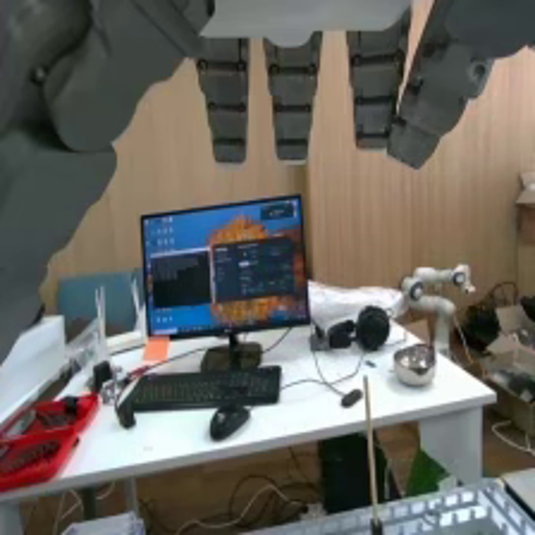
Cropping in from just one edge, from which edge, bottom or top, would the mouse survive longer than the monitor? top
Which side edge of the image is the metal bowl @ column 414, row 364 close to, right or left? right
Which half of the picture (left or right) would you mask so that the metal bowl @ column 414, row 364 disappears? right
